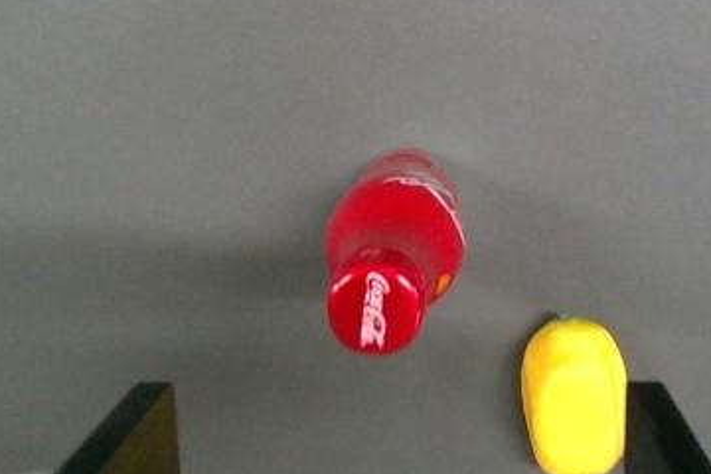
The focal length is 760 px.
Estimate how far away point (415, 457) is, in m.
0.401
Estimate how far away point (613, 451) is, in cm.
36.1
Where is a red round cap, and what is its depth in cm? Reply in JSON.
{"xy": [376, 307], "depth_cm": 20.4}
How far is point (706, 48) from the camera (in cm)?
38.5
